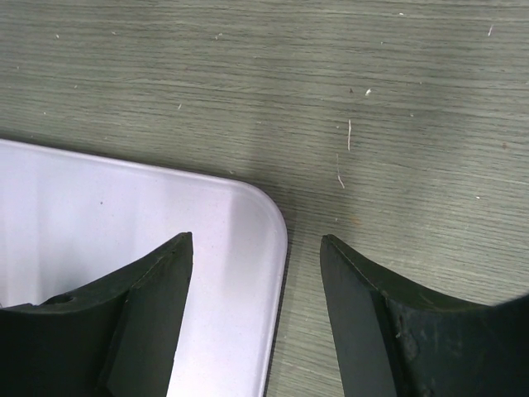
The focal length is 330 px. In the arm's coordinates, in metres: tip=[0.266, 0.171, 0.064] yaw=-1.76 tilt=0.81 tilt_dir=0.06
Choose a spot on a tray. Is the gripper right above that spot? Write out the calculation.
Tray: at (81, 215)
Going straight down, the gripper lands at: (275, 225)
Offset right in the picture ≈ -0.143 m
Offset up in the picture ≈ 0.001 m
Picture right, in the arm's axes = (cos(yaw), sin(yaw)) = (cos(-1.76), sin(-1.76)) = (-0.188, -0.982)
Picture up, in the arm's axes = (-sin(yaw), cos(yaw)) = (0.982, -0.188)
Move = offset right * picture right + offset up * picture up = -0.143 * (-0.188, -0.982) + 0.001 * (0.982, -0.188) = (0.028, 0.140) m
Goal = tip + move = (0.266, 0.171) + (0.028, 0.140) = (0.294, 0.311) m
Length of the move = sqrt(0.028^2 + 0.140^2) = 0.143 m
Lined up (within 0.02 m)? 0.143 >= 0.02, so no
